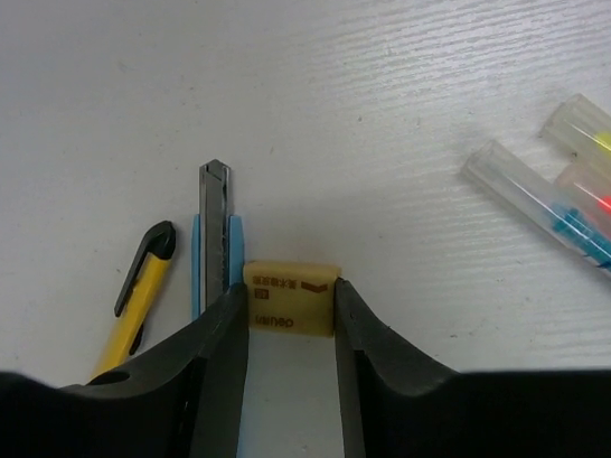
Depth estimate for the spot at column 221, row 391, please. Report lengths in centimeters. around 8.4 centimeters
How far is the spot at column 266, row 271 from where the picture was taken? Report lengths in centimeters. around 14.6 centimeters
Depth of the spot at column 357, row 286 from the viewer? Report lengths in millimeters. around 153 millimeters
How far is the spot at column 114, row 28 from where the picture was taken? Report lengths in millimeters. around 153 millimeters
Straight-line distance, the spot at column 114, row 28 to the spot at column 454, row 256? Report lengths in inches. around 5.5 inches
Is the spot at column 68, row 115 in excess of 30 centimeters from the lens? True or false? false
